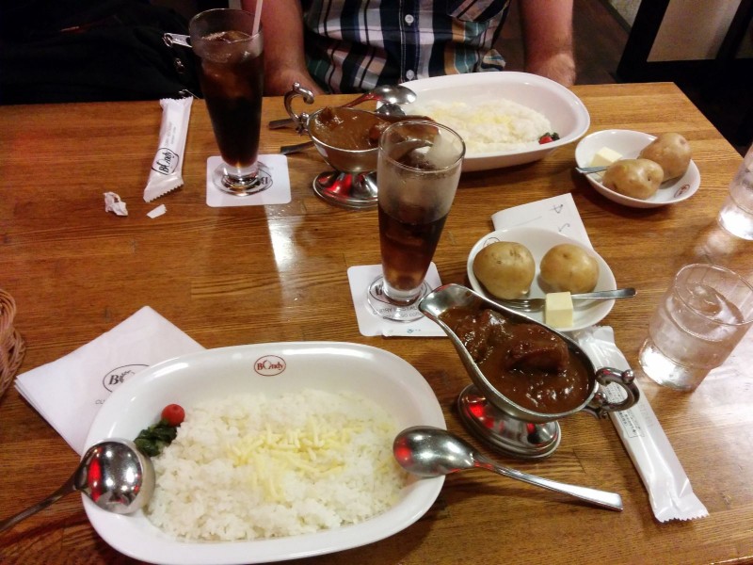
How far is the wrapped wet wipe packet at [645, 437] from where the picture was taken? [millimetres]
691 mm
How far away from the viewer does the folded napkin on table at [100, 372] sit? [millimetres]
701 mm
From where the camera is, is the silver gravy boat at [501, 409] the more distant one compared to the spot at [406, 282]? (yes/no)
no
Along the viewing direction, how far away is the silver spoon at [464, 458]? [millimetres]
628 mm
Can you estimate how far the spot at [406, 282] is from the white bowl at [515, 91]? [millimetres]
427 mm
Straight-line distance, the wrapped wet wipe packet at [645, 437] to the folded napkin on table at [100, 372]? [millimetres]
479 mm
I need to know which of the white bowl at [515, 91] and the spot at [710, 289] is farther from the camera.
the white bowl at [515, 91]
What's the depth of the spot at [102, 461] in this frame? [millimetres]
593 mm
